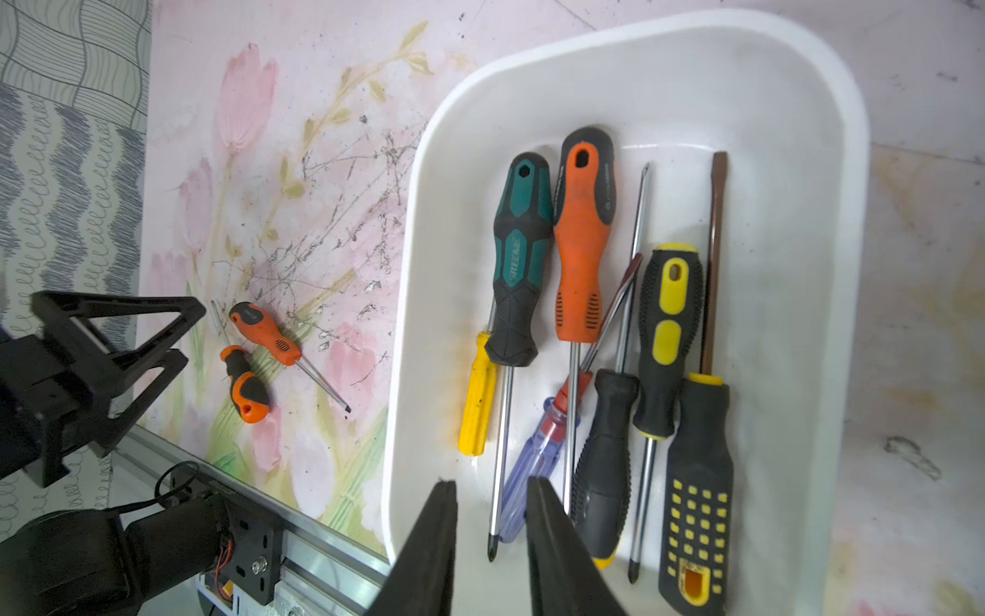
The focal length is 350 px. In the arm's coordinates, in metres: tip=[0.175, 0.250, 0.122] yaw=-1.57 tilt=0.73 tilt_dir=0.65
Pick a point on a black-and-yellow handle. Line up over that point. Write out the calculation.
Black-and-yellow handle: pixel (699, 460)
Spot straight below the gripper: (574, 425)
Offset right in the image ≈ 0.053 m
Offset up in the image ≈ -0.007 m
Image right, in the arm's axes = (cos(yaw), sin(yaw)) = (cos(-1.57), sin(-1.57)) = (0.001, -1.000)
Image up, in the arm's axes = (-sin(yaw), cos(yaw)) = (1.000, 0.001)
Move = offset right * image right + offset up * image up = 0.053 * (0.001, -1.000) + (-0.007) * (1.000, 0.001) = (-0.007, -0.053) m
Target = tip + move = (0.175, 0.250) + (-0.007, -0.053) = (0.168, 0.197) m
Distance to move = sqrt((-0.007)^2 + (-0.053)^2) = 0.053 m
Lined up already (within 0.02 m)? 0.053 >= 0.02, so no
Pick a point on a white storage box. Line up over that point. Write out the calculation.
White storage box: pixel (695, 84)
Spot straight below the gripper: (574, 425)
Offset right in the image ≈ 0.057 m
Offset up in the image ≈ 0.139 m
Image right, in the arm's axes = (cos(yaw), sin(yaw)) = (cos(-1.57), sin(-1.57)) = (0.001, -1.000)
Image up, in the arm's axes = (-sin(yaw), cos(yaw)) = (1.000, 0.001)
Move = offset right * image right + offset up * image up = 0.057 * (0.001, -1.000) + 0.139 * (1.000, 0.001) = (0.139, -0.057) m
Target = tip + move = (0.175, 0.250) + (0.139, -0.057) = (0.314, 0.193) m
Distance to move = sqrt(0.139^2 + (-0.057)^2) = 0.150 m
Lined up already (within 0.02 m)? 0.150 >= 0.02, so no
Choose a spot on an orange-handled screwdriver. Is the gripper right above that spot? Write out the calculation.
Orange-handled screwdriver: pixel (586, 178)
Spot straight below the gripper: (574, 425)
Offset right in the image ≈ 0.010 m
Offset up in the image ≈ 0.113 m
Image right, in the arm's axes = (cos(yaw), sin(yaw)) = (cos(-1.57), sin(-1.57)) = (0.001, -1.000)
Image up, in the arm's axes = (-sin(yaw), cos(yaw)) = (1.000, 0.001)
Move = offset right * image right + offset up * image up = 0.010 * (0.001, -1.000) + 0.113 * (1.000, 0.001) = (0.113, -0.010) m
Target = tip + move = (0.175, 0.250) + (0.113, -0.010) = (0.288, 0.240) m
Distance to move = sqrt(0.113^2 + (-0.010)^2) = 0.113 m
Lined up (within 0.02 m)? 0.113 >= 0.02, so no
